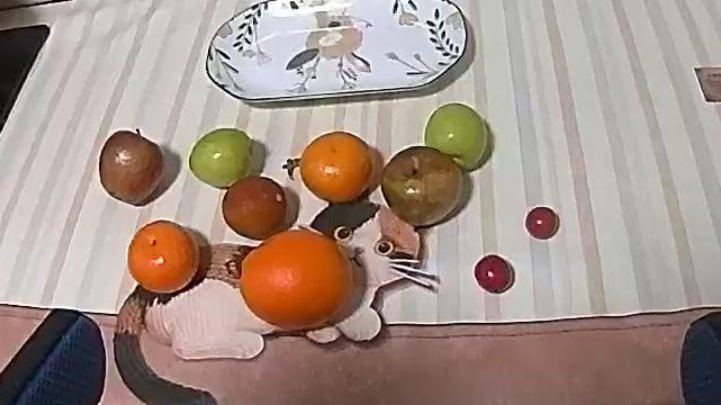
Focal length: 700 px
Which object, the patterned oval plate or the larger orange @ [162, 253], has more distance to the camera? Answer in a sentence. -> Depth comparison of the patterned oval plate and the larger orange @ [162, 253]: the farther is the patterned oval plate.
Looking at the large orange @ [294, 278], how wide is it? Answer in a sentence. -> Measured across, the large orange @ [294, 278] comes to 0.083 m.
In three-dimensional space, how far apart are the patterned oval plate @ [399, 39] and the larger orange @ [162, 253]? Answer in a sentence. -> In the real scene, the patterned oval plate @ [399, 39] and the larger orange @ [162, 253] are separated by 0.341 m, point to point.
